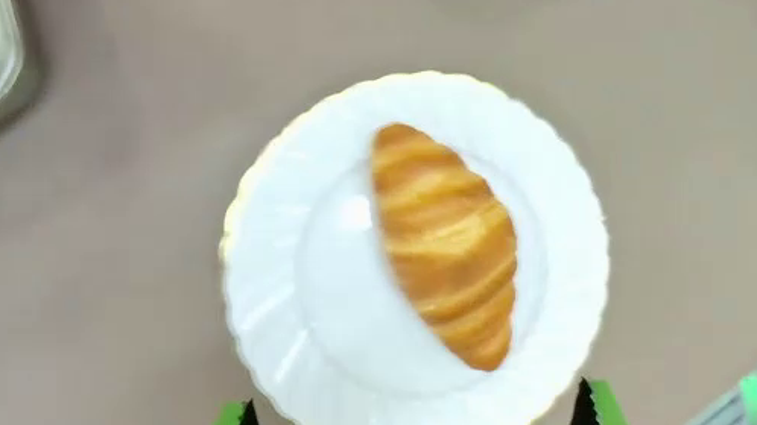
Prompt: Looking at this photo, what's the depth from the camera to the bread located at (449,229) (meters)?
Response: 0.272 meters, roughly.

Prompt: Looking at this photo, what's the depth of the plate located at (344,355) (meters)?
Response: 0.309 meters, roughly.

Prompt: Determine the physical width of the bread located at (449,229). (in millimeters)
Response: The bread located at (449,229): about 66 millimeters.

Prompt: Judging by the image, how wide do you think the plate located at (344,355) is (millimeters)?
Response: About 228 millimeters.

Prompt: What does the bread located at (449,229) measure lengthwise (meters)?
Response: Roughly 0.141 meters at its longest.

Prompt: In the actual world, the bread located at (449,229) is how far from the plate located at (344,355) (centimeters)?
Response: Roughly 9.6 centimeters.

